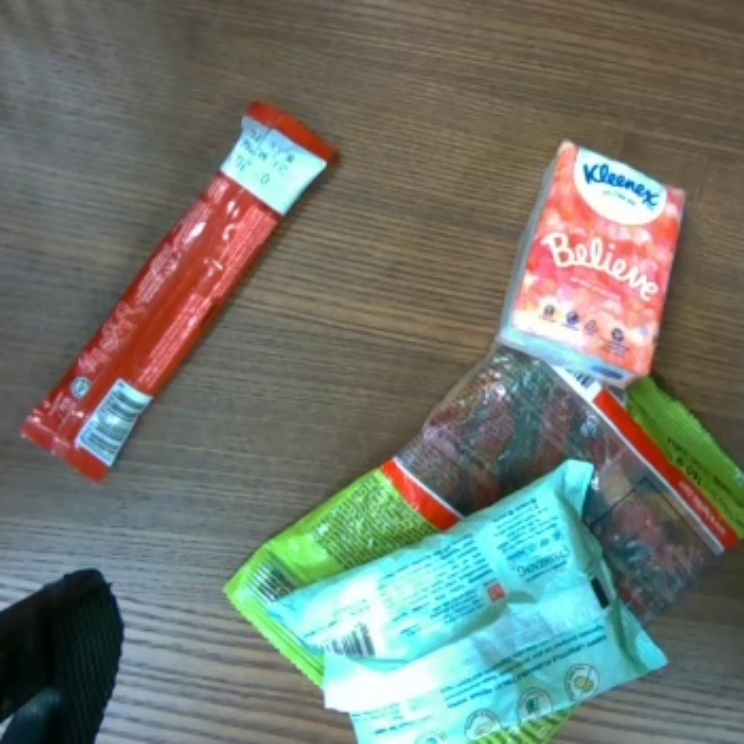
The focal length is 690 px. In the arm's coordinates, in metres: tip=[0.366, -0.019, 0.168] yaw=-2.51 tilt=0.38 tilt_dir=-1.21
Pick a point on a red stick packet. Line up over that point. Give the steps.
Red stick packet: at (79, 424)
Going straight down, the gripper lands at: (416, 409)
Offset right in the picture ≈ -0.124 m
Offset up in the picture ≈ -0.003 m
Picture right, in the arm's axes = (cos(yaw), sin(yaw)) = (cos(-2.51), sin(-2.51)) = (-0.807, -0.590)
Picture up, in the arm's axes = (-sin(yaw), cos(yaw)) = (0.590, -0.807)
Move = offset right · picture right + offset up · picture up = -0.124 · (-0.807, -0.590) + (-0.003) · (0.590, -0.807) = (0.098, 0.076) m
Goal = tip + move = (0.366, -0.019) + (0.098, 0.076) = (0.464, 0.057) m
Length of the move = √(0.098² + 0.076²) = 0.124 m
Lined up to begin with (within 0.02 m)? 0.124 ≥ 0.02, so no
